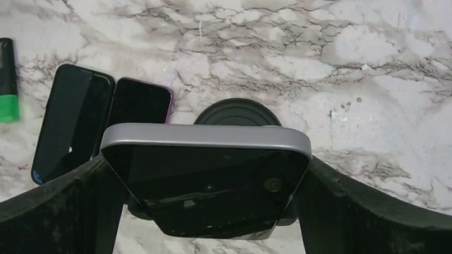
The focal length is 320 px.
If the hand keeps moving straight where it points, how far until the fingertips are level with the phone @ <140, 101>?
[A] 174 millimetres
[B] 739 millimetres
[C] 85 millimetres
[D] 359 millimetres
A
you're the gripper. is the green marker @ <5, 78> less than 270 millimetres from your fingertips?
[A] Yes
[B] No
B
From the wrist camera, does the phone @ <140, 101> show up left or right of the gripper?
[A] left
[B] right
A
